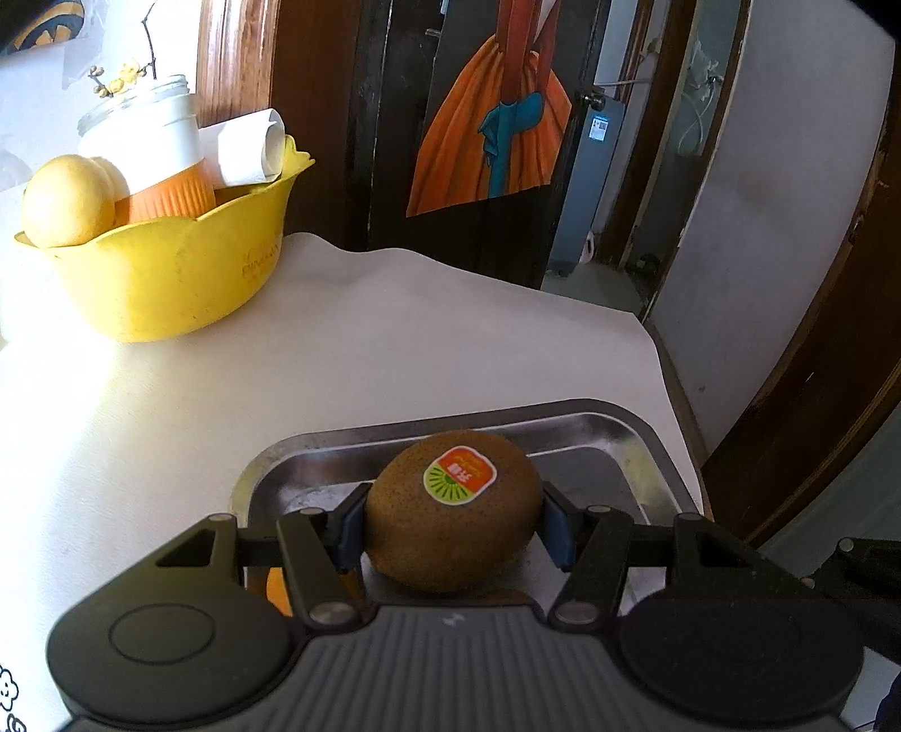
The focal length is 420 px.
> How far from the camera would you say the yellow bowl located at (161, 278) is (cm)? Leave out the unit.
17.6
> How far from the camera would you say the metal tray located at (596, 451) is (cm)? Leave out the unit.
20.3
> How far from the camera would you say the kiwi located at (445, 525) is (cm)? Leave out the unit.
11.1
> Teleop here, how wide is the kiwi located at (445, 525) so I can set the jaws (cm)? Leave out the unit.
5.3
